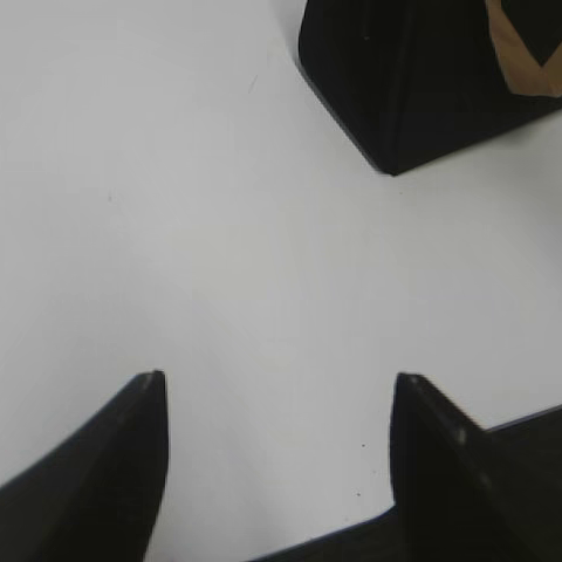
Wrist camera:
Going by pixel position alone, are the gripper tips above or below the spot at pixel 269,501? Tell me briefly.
The gripper tips appear above the spot at pixel 269,501 in the photo.
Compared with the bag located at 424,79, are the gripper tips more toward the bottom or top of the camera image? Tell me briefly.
The gripper tips are closer to the bottom edge than the bag located at 424,79.
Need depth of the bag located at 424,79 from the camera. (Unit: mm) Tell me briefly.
Looks like 371 mm.
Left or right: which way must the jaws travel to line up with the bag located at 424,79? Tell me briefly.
Right.
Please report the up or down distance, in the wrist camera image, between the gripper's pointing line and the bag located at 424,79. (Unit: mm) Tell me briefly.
Shift 52 mm up to line up.
